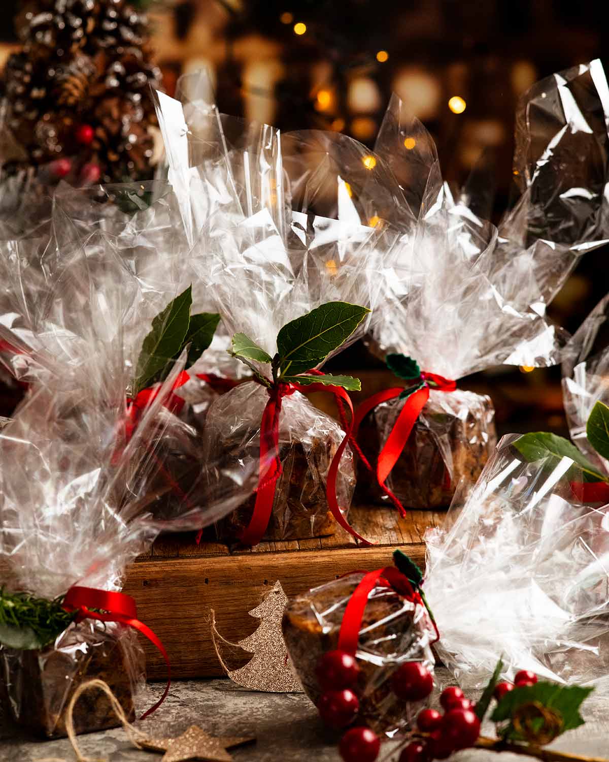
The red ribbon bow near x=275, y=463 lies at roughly twenty-nine inches from the camera.
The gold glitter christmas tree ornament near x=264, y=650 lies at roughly twenty-nine inches from the camera.
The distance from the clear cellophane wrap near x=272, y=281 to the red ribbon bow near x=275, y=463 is four inches.
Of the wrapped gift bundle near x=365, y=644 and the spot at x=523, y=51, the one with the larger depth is the spot at x=523, y=51.
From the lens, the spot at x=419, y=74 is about thirty-nine inches away.
